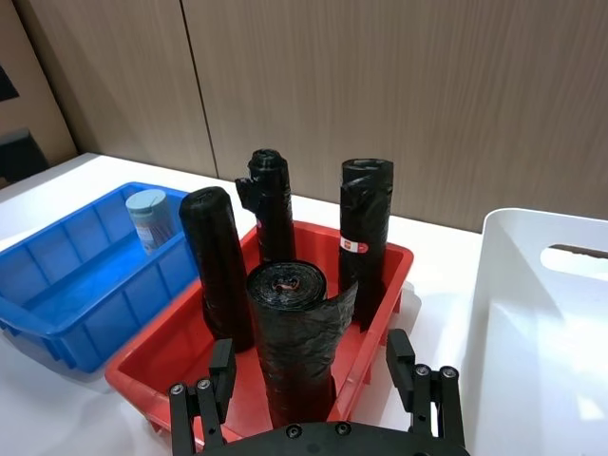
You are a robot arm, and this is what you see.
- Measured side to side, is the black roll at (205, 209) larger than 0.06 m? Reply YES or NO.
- NO
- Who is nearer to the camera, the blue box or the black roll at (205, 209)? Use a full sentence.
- Of the blue box and the black roll at (205, 209), the one in front from the camera's view is the black roll.
